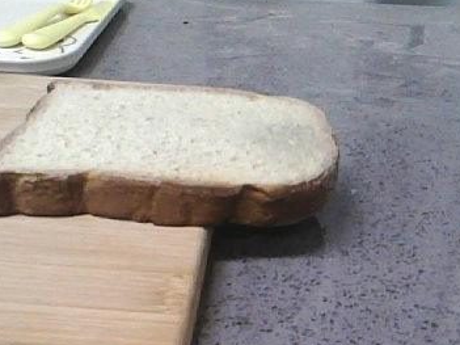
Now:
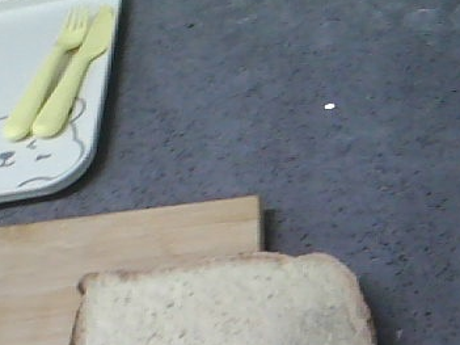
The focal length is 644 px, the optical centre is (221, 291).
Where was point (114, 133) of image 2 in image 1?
[101, 59]
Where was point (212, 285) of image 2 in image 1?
[185, 101]
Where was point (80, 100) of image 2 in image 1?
[72, 37]
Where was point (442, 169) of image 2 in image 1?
[401, 114]
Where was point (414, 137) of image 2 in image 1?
[378, 97]
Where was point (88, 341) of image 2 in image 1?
[50, 112]
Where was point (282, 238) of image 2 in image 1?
hidden
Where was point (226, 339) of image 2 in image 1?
[192, 127]
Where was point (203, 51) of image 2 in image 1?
[195, 35]
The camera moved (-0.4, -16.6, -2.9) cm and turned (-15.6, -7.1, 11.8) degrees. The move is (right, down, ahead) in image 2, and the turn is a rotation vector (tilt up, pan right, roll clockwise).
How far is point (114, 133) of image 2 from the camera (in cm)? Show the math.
Same point in image 1: (101, 59)
Lens distortion: small
With the camera's turn undone = (101, 59) rotated by (15.6, 7.1, -11.8) degrees = (101, -131)
Shift in y = -131 - 133 = -264 px
Pixels from centre = -131 - 291 = -422 px
Depth = (focal length * move down - pixels from centre * move ahead) / shift = (644 * (-16.6) - (-422) * (-2.9)) / (-264) = (-10690.4 - 1223.8) / (-264) = -11914.2 / (-264) = 45.1 cm
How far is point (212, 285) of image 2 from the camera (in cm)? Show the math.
Same point in image 1: (185, 101)
Lens distortion: small
With the camera's turn undone = (185, 101) rotated by (15.6, 7.1, -11.8) degrees = (203, -105)
Shift in y = -105 - 285 = -390 px
Pixels from centre = -105 - 291 = -396 px
Depth = (focal length * move down - pixels from centre * move ahead) / shift = (644 * (-16.6) - (-396) * (-2.9)) / (-390) = (-10690.4 - 1148.4) / (-390) = -11838.8 / (-390) = 30.4 cm
